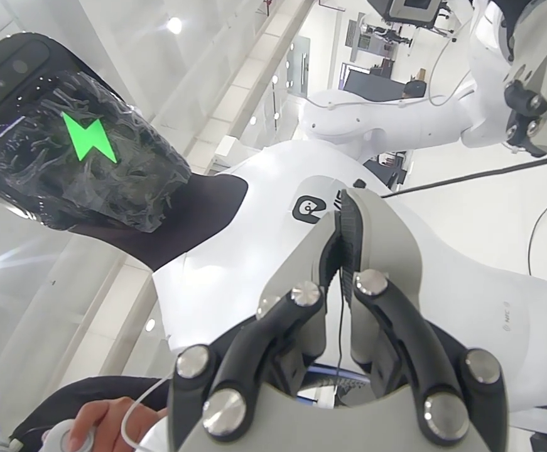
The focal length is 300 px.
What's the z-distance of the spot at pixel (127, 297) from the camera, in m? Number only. 4.6
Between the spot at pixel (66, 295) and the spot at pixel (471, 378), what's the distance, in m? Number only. 5.3
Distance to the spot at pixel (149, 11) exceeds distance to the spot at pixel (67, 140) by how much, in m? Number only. 3.6
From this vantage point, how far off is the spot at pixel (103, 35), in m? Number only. 3.6
